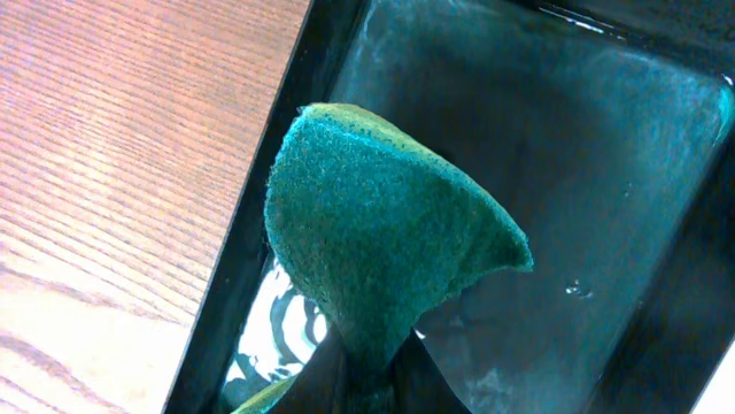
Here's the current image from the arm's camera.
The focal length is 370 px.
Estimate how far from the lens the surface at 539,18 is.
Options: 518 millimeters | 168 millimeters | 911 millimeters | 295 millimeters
168 millimeters
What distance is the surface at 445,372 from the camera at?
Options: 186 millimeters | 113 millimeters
186 millimeters
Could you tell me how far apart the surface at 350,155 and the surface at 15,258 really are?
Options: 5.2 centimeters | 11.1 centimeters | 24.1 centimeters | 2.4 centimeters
24.1 centimeters
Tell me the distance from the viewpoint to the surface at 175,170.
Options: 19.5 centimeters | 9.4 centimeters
19.5 centimeters
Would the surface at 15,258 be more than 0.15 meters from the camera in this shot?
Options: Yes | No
Yes
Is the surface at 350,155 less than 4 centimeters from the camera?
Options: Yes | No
No
